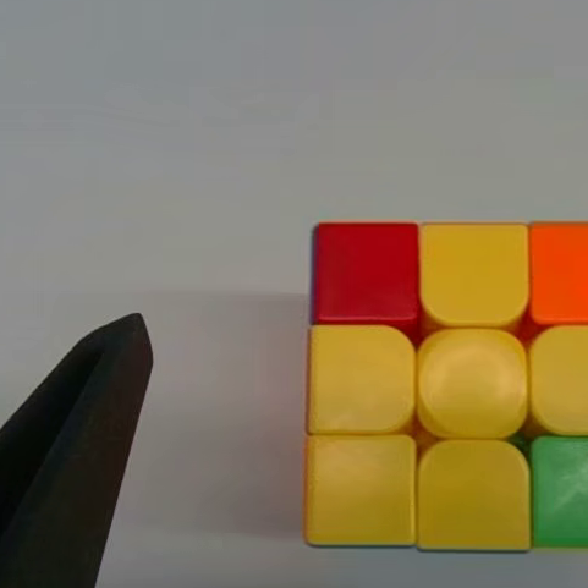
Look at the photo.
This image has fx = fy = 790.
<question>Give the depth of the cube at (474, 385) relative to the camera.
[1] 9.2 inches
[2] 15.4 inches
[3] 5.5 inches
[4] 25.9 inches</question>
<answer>3</answer>
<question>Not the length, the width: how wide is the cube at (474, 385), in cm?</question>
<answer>1.9 centimeters</answer>
